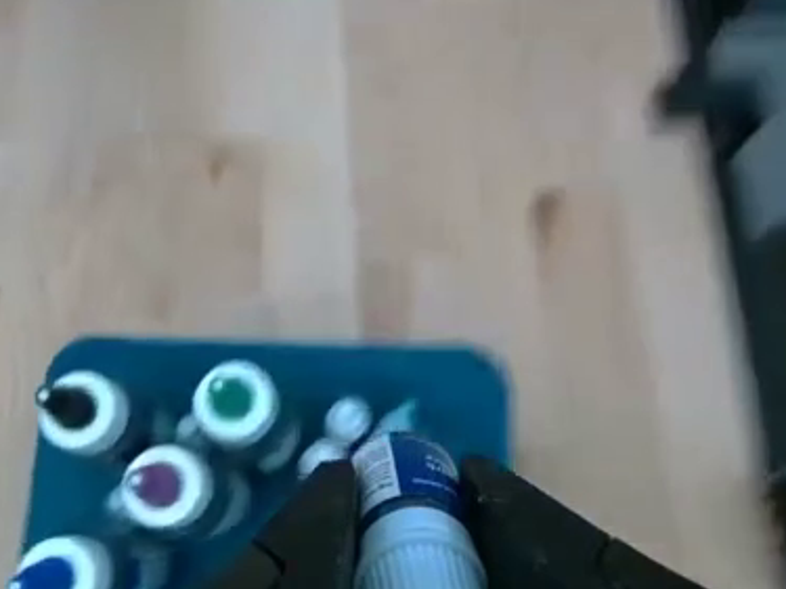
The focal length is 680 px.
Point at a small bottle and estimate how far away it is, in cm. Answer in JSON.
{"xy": [244, 422], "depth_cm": 23.8}
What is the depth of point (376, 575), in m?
0.08
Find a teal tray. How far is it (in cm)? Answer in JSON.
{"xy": [160, 374], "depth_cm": 29.0}
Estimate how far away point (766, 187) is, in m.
0.32
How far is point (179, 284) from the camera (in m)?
0.34
